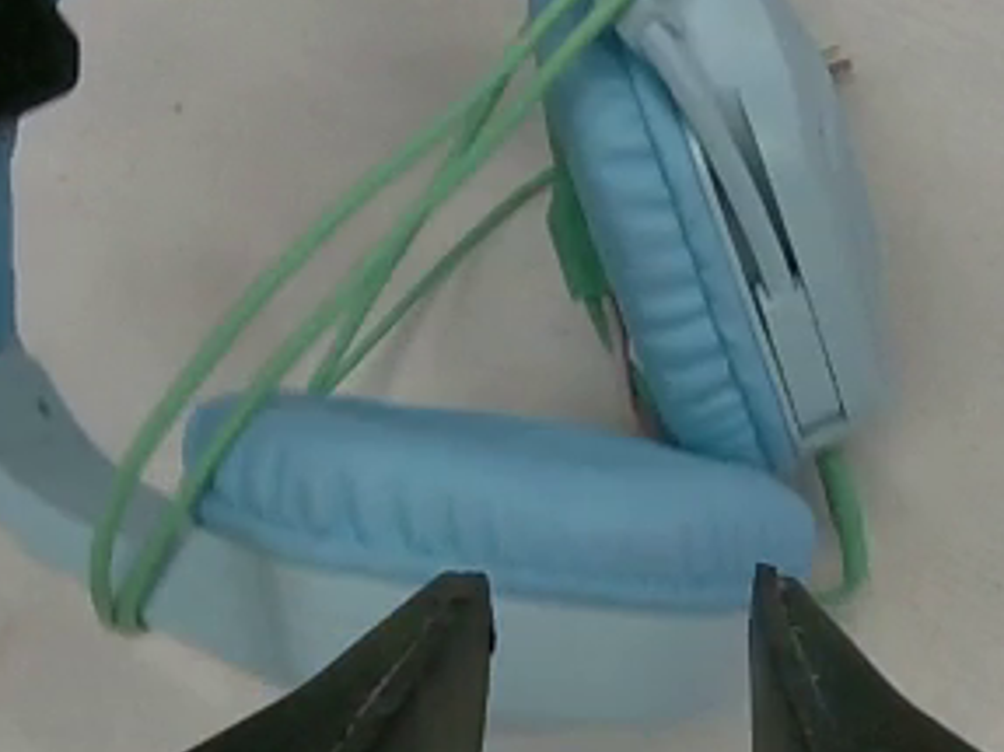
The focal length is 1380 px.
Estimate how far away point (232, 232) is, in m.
0.408
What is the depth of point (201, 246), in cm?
40.9
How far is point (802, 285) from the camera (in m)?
0.246
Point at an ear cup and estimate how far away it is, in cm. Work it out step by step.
Pixel: (575, 515)
Edges: (219, 468), (812, 544)
Size in the image = √((812 - 219)² + (544 - 468)²) = 598 px
Actual size ≈ 10.4 cm
Distance = focal length · actual size / size in the image = 1380 · 10.4 / 598 = 24.0 cm
